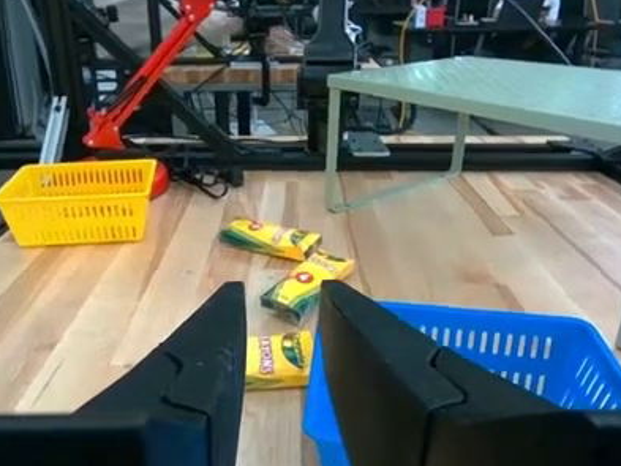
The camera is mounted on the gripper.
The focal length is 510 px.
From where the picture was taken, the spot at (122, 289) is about 17 in away.
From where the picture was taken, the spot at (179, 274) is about 18 in away.
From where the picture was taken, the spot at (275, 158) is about 28 in away.
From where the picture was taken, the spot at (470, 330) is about 13 in away.
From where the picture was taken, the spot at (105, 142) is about 25 in away.
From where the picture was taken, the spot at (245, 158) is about 28 in away.
